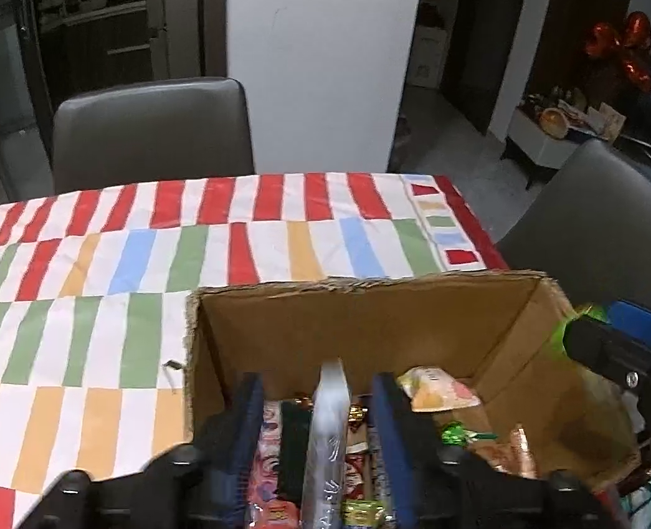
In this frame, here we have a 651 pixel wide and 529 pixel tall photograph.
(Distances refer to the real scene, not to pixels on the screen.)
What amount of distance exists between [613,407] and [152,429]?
0.342 m

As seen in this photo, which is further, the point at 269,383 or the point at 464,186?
the point at 464,186

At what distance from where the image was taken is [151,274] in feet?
1.315

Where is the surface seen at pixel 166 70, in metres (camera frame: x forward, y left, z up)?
(1.292, 0.627, 0.783)

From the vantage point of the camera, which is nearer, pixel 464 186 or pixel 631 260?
pixel 631 260

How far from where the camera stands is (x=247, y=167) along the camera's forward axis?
640mm

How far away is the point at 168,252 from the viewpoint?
429 mm

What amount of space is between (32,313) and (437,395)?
42.6cm

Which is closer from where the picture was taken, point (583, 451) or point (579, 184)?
point (583, 451)

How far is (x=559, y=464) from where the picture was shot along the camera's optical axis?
21.0 cm

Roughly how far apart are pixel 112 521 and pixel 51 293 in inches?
16.07

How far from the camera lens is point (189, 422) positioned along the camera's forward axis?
14.6cm

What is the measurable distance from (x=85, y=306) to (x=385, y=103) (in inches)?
47.61

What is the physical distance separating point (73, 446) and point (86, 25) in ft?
11.232

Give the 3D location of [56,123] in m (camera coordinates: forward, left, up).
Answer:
(0.536, 0.485, 0.266)

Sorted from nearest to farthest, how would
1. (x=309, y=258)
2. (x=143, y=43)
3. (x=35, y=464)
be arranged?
(x=35, y=464) → (x=309, y=258) → (x=143, y=43)

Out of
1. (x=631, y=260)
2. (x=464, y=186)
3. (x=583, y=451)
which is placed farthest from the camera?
(x=464, y=186)

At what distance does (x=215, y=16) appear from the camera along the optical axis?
97.0 cm

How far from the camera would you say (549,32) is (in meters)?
1.705

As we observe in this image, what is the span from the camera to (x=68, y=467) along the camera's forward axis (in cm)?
23.8

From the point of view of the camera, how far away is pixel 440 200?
1.814 ft

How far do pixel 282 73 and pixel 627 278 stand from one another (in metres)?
1.126

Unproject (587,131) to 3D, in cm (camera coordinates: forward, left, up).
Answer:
(181.4, -157.6, 82.6)
